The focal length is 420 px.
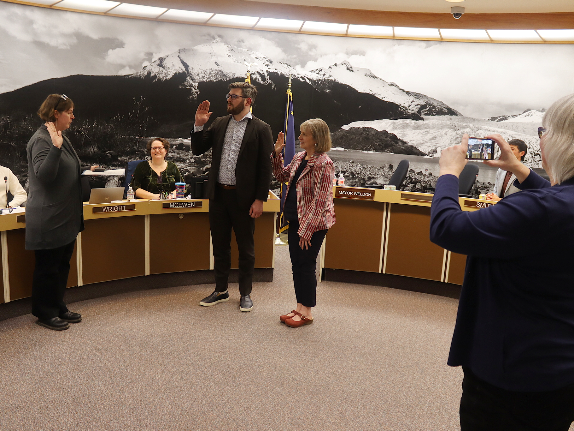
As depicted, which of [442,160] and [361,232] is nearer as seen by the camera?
[442,160]

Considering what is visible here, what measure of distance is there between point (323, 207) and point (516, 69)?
472 centimetres

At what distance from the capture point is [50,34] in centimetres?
507

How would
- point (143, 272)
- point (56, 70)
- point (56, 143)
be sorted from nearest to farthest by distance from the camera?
point (56, 143), point (143, 272), point (56, 70)

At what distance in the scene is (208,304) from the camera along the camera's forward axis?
11.5 feet

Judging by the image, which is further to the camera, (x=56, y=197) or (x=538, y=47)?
(x=538, y=47)

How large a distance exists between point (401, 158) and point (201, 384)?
5.08 meters

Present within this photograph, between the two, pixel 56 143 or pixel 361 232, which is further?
pixel 361 232

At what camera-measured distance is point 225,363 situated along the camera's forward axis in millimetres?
2622

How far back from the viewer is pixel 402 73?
6.33 meters

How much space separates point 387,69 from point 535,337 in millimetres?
5931

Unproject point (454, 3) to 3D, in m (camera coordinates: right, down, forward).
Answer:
(1.94, -2.46, 4.93)

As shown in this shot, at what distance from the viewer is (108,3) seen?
5.22m

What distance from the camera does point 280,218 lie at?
5926 millimetres

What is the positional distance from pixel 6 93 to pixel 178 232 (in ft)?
9.68

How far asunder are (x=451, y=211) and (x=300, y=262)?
6.78 ft

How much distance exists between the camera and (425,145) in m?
6.55

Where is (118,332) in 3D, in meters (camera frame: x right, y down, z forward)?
(-1.19, 0.82, 3.00)

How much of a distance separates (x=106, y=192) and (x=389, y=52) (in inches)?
183

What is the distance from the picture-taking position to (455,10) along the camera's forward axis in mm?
5058

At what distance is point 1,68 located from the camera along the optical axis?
484 centimetres

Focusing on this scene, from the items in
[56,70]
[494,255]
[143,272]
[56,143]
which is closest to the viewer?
[494,255]

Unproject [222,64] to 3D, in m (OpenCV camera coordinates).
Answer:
(-0.92, -2.14, 6.04)
